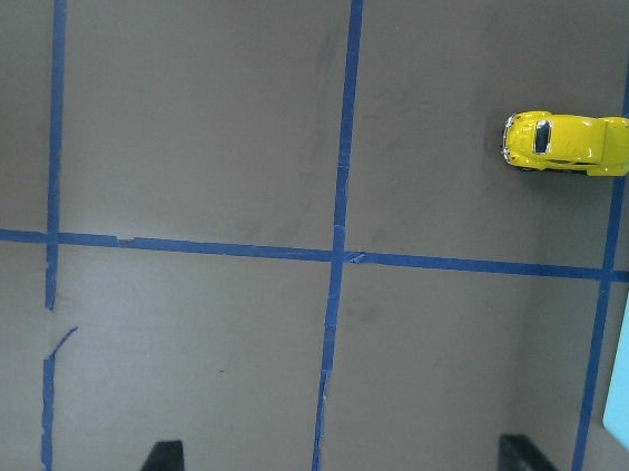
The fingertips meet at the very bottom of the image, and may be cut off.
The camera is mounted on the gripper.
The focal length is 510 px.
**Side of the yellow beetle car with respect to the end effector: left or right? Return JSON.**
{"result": "right"}

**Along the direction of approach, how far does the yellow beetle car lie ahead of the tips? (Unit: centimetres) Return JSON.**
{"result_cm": 26.2}

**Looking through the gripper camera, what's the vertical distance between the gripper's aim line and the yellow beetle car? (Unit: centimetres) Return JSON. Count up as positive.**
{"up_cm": 13.3}

